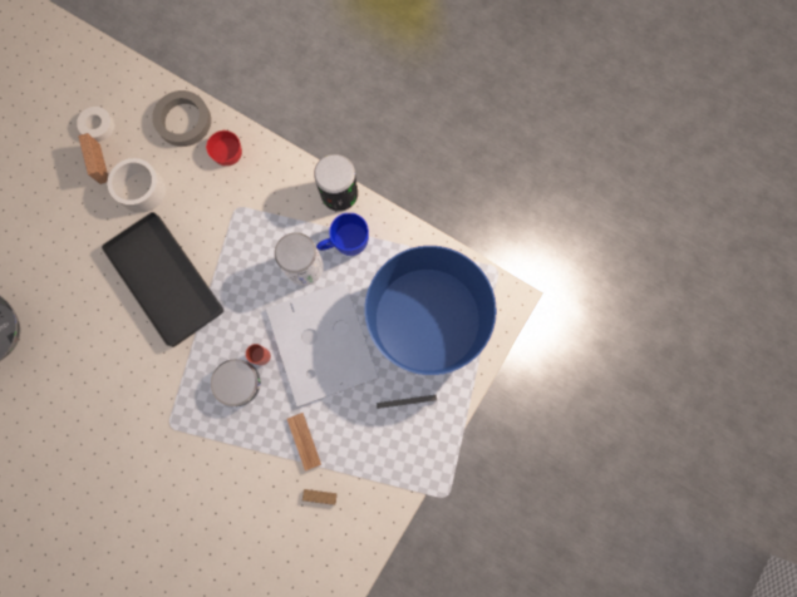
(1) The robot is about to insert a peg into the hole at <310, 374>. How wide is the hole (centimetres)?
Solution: 1.7
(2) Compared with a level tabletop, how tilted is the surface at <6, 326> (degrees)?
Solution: 0
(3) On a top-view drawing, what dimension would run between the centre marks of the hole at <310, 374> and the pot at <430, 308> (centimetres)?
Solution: 23.9
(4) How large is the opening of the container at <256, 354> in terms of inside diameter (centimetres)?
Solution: 3.3
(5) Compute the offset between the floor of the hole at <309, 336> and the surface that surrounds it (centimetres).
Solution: 0.4
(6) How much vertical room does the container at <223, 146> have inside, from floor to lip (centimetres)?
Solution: 2.6
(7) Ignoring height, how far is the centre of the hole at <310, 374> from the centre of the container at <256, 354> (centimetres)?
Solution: 10.0
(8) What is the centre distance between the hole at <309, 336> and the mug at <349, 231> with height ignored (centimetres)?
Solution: 20.3
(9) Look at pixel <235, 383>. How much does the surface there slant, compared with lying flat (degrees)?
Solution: 0
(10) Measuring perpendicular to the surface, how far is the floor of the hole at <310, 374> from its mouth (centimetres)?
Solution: 0.8
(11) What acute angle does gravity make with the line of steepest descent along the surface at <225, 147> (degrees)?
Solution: 89
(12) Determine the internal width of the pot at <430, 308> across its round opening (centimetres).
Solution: 21.8
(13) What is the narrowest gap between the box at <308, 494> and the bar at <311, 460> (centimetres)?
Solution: 3.1
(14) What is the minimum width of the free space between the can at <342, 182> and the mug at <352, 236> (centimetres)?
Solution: 2.4
